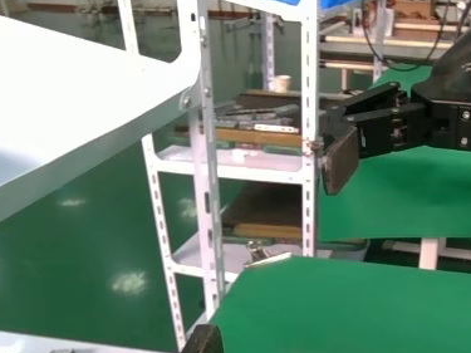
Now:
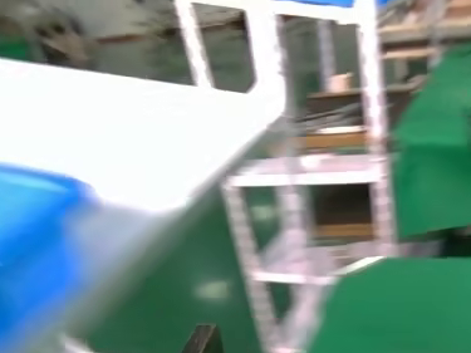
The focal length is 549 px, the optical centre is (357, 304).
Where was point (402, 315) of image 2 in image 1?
[310, 312]
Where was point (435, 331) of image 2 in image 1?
[341, 330]
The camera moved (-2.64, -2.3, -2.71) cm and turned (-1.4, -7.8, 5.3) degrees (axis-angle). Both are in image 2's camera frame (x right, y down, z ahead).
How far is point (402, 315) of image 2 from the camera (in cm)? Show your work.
Same point in image 1: (310, 312)
Lens distortion: small
Without the rotation = (310, 312) rotated by (1.4, 7.8, -5.3) degrees = (385, 299)
Disparity in x = 385 - 402 = -17 px
Pixels from centre = 385 - 357 = 28 px
Depth = (focal length × move right - pixels from centre × move ahead) / disparity = (549 × (-2.64) - 28 × (-2.71)) / (-17) = (-1449.36 - (-75.88)) / (-17) = -1373.48 / (-17) = 80.8 cm
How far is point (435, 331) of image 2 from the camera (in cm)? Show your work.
Same point in image 1: (341, 330)
Lens distortion: small
Without the rotation = (341, 330) rotated by (1.4, 7.8, -5.3) degrees = (418, 315)
Disparity in x = 418 - 435 = -17 px
Pixels from centre = 418 - 357 = 61 px
Depth = (focal length × move right - pixels from centre × move ahead) / disparity = (549 × (-2.64) - 61 × (-2.71)) / (-17) = (-1449.36 - (-165.31)) / (-17) = -1284.05 / (-17) = 75.5 cm
